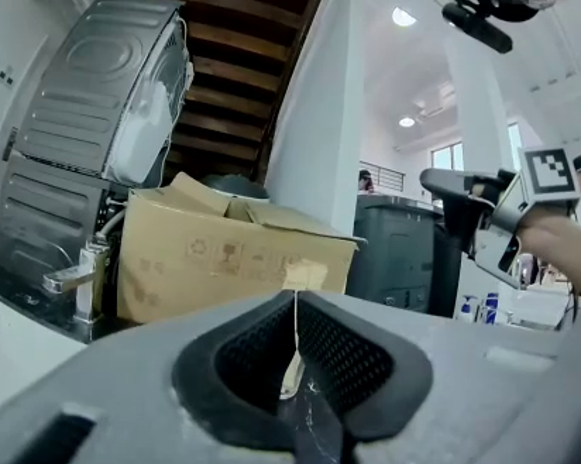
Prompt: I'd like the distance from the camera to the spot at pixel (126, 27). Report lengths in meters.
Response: 0.494 meters

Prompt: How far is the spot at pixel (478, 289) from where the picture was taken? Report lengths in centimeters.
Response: 89.4 centimeters

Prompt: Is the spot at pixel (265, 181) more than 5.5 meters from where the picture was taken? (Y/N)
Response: N

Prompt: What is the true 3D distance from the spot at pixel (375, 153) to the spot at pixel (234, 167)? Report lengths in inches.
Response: 101.8 inches

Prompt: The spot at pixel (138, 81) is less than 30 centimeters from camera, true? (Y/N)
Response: N

